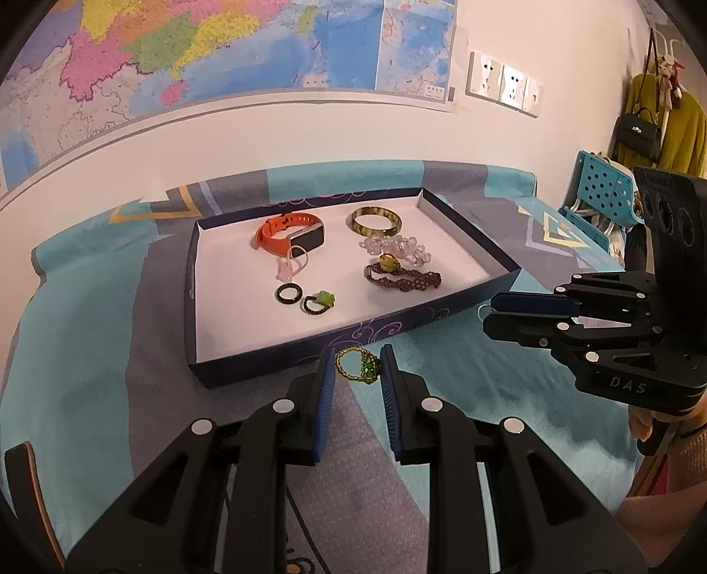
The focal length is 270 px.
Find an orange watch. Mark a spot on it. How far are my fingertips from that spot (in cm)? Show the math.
Where the fingertips would meet: pixel (354, 355), depth ~ 13.1 cm
Orange watch: pixel (308, 238), depth ~ 26.3 cm
Ahead = object depth - fingertip depth = 26.3 - 13.1 = 13.2 cm
Right of the fingertips ~ -4.6 cm
Down from the fingertips ~ -8.1 cm
Total distance = sqrt(ahead**2 + right**2 + down**2) = sqrt(13.2**2 + (-4.6)**2 + (-8.1)**2) = 16.2 cm
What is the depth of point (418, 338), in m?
0.209
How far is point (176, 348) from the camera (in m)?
0.176
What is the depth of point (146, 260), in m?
0.243
